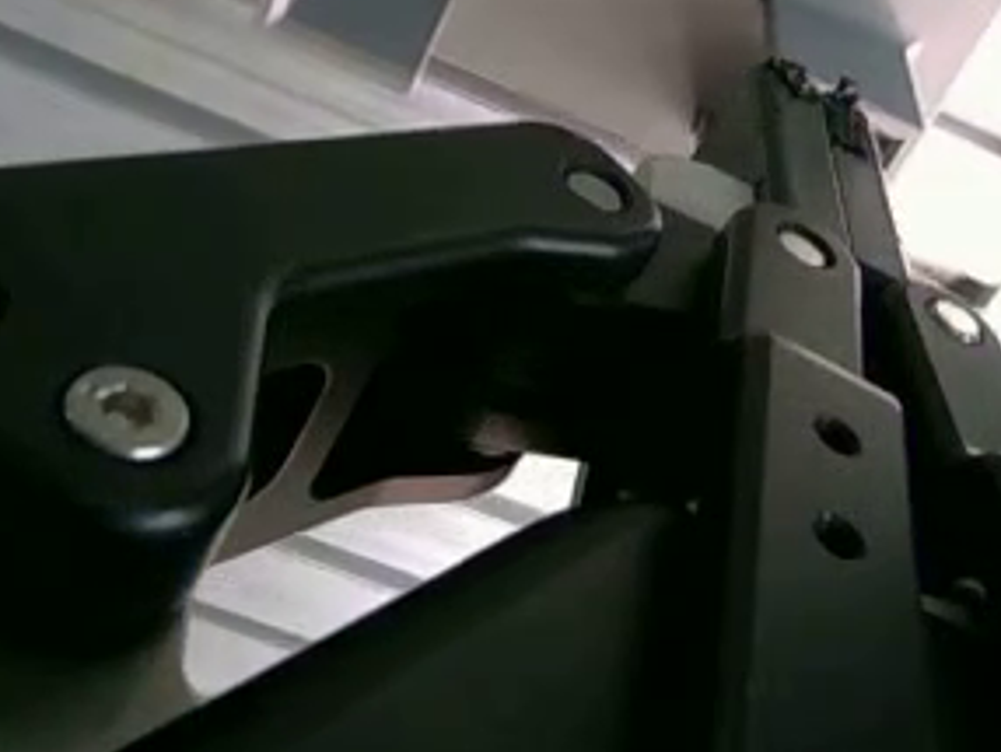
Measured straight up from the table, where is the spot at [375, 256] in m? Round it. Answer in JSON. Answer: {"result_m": 0.21}
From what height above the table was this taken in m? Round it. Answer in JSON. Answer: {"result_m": 0.29}
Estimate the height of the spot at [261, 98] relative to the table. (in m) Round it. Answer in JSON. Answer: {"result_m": 0.00}
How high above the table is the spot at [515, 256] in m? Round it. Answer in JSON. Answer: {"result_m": 0.20}
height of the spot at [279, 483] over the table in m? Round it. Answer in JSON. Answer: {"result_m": 0.21}
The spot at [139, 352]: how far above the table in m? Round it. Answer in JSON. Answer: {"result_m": 0.23}
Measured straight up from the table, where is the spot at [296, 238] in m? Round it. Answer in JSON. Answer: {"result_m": 0.21}
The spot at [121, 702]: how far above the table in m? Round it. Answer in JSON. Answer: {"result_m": 0.24}
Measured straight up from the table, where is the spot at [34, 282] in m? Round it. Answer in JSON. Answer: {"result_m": 0.22}
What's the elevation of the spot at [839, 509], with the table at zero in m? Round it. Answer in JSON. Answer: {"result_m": 0.22}
